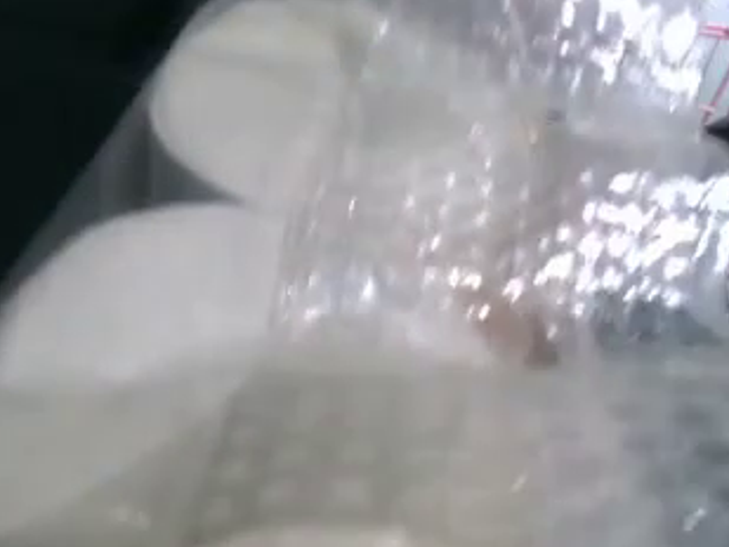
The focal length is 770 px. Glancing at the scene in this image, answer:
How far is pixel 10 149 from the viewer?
385mm

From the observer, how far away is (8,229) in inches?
13.58

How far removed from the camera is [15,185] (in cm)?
36.7

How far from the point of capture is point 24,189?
14.46 inches

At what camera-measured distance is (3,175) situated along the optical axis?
0.370 m

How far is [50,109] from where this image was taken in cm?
41.7
